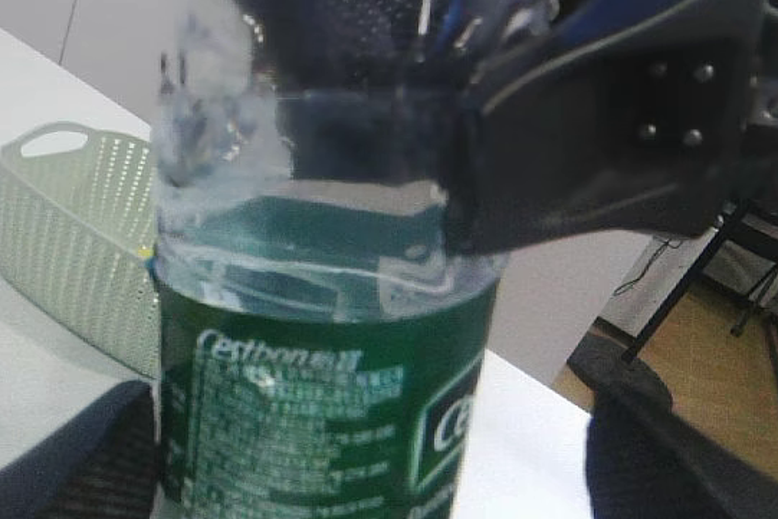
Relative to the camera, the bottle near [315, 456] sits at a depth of 95 mm.
